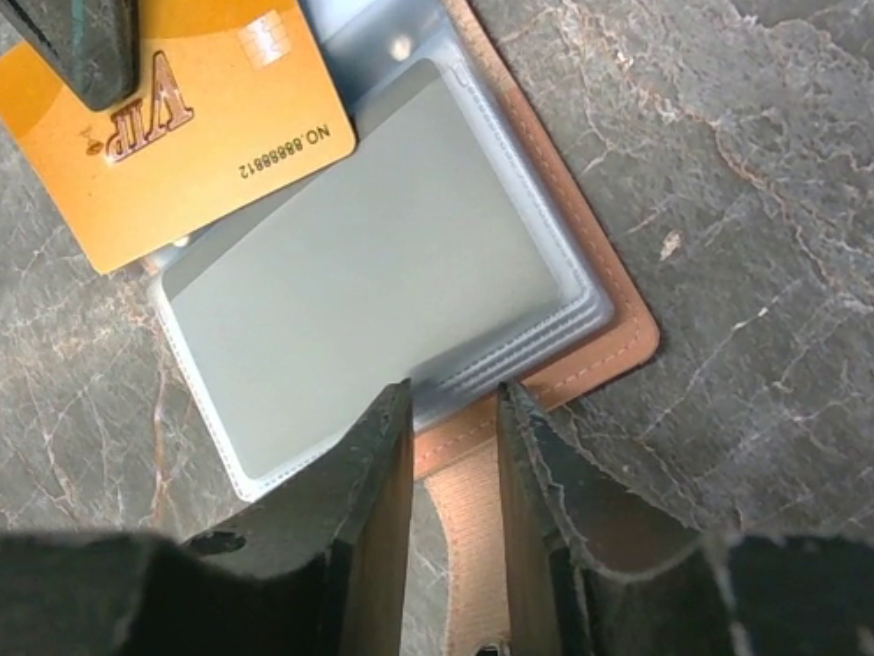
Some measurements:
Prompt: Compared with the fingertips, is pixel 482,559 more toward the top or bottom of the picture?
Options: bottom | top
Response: bottom

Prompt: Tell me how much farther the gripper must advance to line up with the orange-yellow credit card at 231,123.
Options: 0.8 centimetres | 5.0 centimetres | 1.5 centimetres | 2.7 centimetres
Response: 5.0 centimetres

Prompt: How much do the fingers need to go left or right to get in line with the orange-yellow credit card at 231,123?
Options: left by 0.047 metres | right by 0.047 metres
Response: left by 0.047 metres

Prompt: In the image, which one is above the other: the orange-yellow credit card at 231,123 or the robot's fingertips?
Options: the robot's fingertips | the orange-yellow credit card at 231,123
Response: the orange-yellow credit card at 231,123

